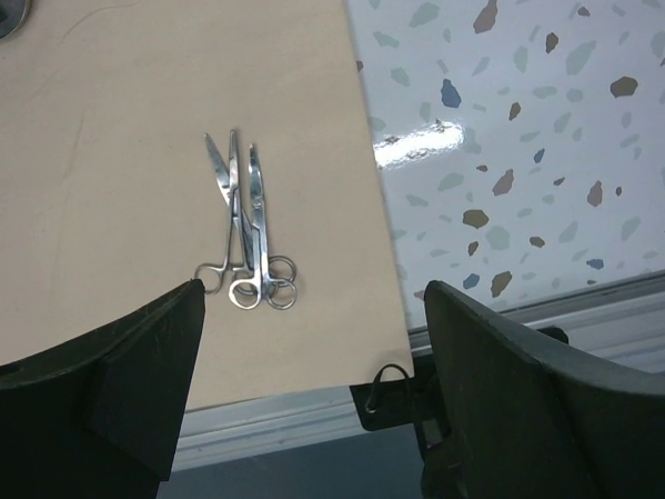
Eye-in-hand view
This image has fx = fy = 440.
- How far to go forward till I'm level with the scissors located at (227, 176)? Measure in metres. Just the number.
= 0.167
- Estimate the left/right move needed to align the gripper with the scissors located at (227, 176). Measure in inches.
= 2.7 to the left
